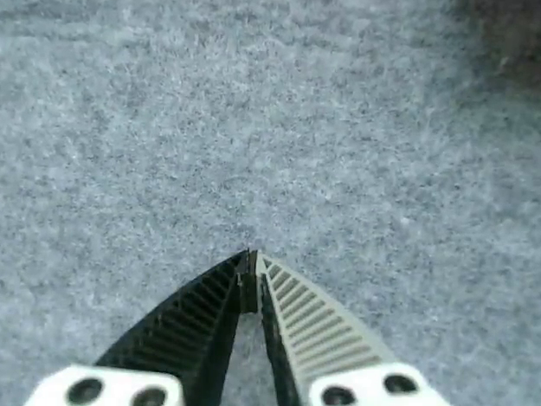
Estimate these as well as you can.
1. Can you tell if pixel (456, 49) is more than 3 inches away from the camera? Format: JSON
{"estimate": true}
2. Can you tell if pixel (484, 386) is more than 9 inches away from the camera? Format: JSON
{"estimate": false}
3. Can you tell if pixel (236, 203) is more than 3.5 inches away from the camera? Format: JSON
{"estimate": true}
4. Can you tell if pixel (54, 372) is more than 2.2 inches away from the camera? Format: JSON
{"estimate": true}
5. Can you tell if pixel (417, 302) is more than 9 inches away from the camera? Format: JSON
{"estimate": false}
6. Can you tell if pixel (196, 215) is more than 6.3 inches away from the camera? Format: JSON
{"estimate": false}
